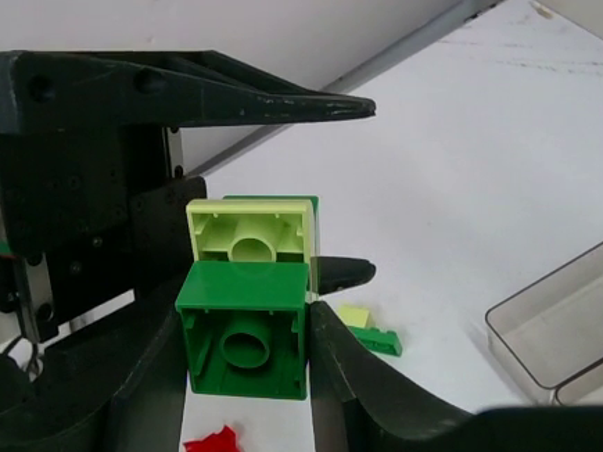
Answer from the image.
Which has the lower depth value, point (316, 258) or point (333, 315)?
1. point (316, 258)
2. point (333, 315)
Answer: 2
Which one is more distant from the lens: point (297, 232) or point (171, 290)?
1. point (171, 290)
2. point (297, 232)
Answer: 1
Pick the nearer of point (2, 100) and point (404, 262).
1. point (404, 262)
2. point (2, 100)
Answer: 2
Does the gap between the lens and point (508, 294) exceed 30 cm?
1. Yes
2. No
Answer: 1
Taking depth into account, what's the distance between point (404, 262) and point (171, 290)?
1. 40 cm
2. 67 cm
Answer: 1
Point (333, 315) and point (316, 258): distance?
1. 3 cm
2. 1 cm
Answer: 1
